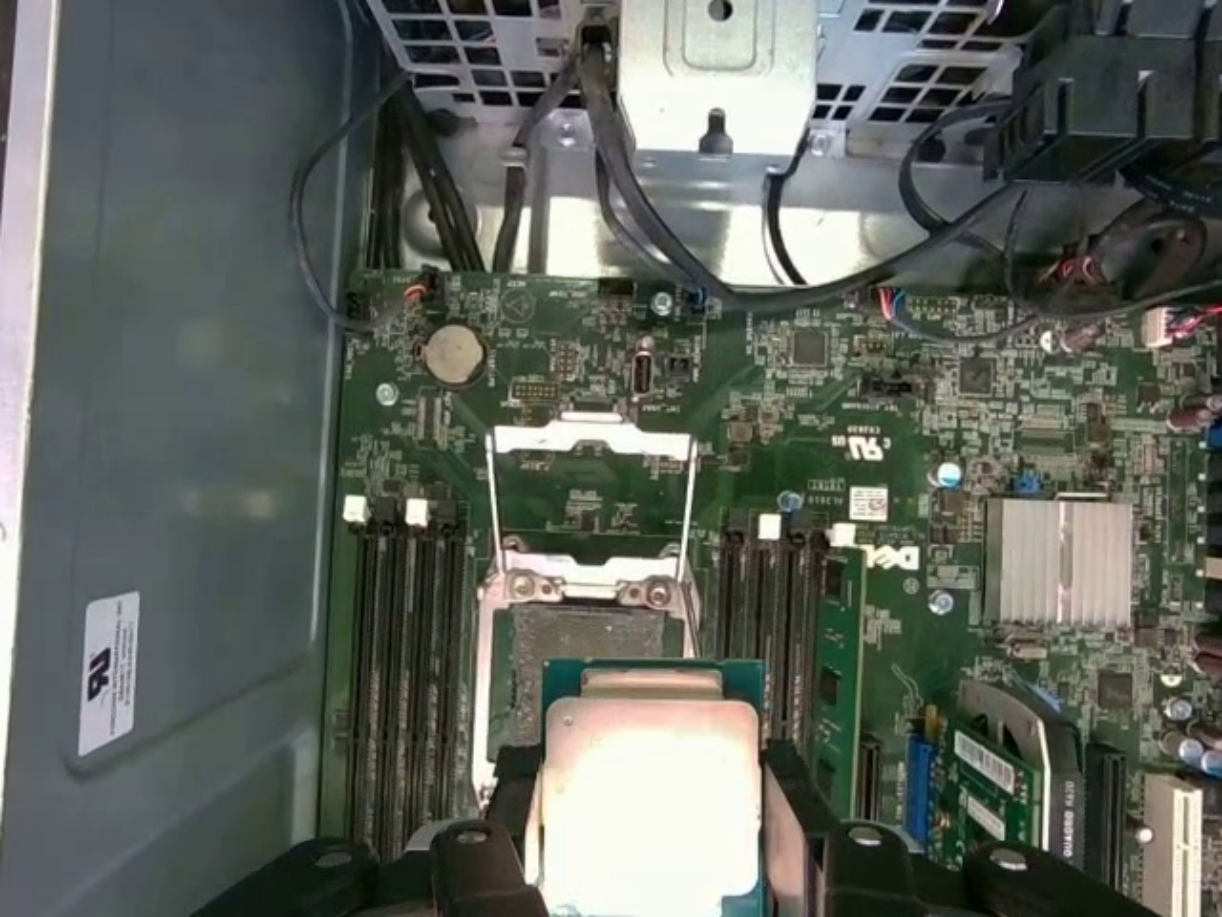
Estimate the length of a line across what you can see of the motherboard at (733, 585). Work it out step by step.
Real size ≈ 30.3 cm
Edges: (332, 554), (1209, 622)
Size in the image = sqrt((1209 - 332)^2 + (622 - 554)^2) = 880 px
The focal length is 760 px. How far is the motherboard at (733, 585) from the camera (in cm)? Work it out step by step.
Distance from the camera = focal length * real size / size in the image = 760 * 30.3 / 880 = 26.2 cm
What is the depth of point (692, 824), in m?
0.146
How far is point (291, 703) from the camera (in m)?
0.239
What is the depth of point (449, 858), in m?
0.100
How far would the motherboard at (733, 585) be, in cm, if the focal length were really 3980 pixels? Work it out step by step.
Distance from the camera = focal length * real size / size in the image = 3980 * 30.3 / 880 = 137.0 cm
